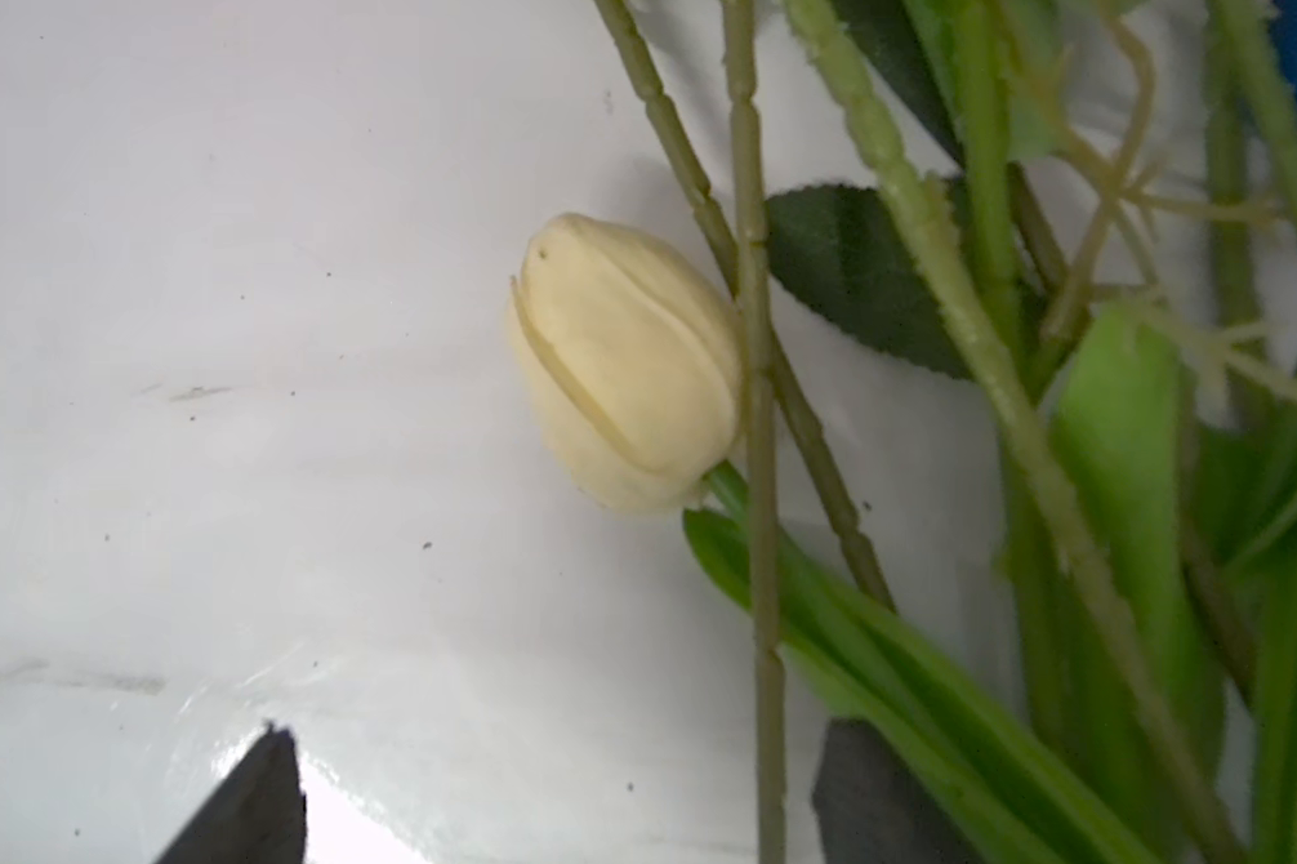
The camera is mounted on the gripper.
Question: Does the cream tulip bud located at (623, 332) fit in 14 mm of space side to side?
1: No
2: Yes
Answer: 1

